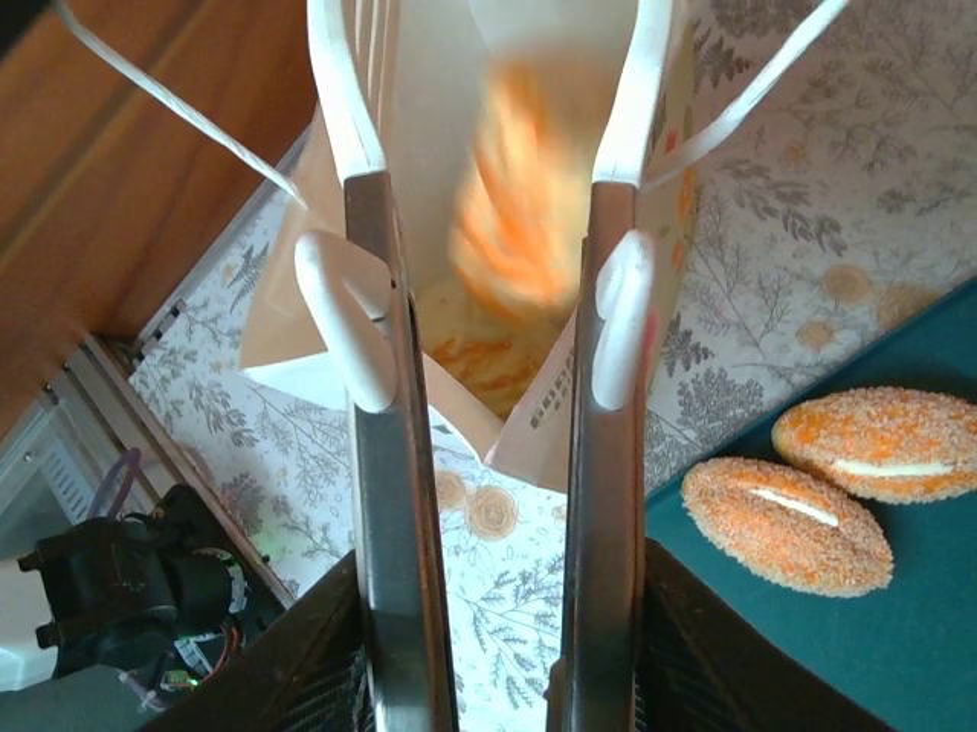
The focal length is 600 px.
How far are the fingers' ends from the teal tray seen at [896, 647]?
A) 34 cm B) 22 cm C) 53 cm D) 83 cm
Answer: A
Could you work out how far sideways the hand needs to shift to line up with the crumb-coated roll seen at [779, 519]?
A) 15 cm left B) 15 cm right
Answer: B
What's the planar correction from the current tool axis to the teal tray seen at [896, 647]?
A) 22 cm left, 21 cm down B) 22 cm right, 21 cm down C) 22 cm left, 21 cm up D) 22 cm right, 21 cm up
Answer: B
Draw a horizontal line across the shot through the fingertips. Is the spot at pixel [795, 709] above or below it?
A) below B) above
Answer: A
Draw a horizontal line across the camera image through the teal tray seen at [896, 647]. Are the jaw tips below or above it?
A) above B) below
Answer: A
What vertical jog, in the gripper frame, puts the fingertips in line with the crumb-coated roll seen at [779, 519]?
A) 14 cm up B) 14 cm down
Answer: B
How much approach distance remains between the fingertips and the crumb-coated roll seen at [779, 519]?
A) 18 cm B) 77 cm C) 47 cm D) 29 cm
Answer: A
